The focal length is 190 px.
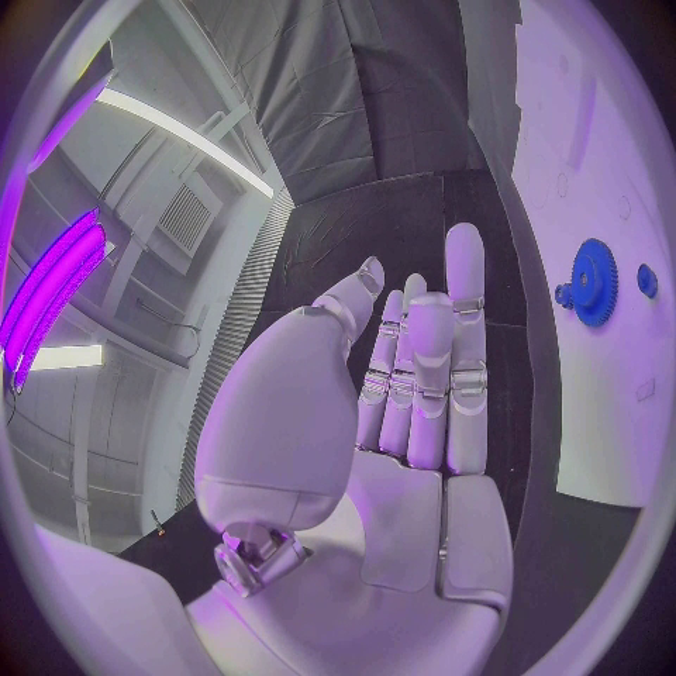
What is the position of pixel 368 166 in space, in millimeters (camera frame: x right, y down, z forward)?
(148, -761, 898)

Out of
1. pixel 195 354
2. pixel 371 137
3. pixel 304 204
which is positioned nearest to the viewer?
pixel 371 137

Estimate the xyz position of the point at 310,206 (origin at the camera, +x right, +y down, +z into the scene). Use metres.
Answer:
(-0.213, -0.739, 1.210)

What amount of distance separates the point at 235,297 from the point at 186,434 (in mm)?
1204

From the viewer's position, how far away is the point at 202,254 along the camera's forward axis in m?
2.037

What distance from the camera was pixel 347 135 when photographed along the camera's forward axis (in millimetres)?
798

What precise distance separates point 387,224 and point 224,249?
204.3cm

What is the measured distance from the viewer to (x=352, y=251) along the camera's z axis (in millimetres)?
895

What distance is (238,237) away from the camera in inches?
76.83

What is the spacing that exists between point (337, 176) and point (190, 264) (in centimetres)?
216.4

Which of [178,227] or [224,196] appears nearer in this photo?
[178,227]

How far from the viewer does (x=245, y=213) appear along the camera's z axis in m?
2.068

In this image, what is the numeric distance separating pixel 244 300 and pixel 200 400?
885 mm

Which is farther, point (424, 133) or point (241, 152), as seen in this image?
point (241, 152)

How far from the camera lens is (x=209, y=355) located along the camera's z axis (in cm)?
161.2

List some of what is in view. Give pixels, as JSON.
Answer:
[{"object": "gear", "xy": [592, 282]}]

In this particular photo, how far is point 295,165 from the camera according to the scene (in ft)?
3.476

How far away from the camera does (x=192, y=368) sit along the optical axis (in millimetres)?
1679
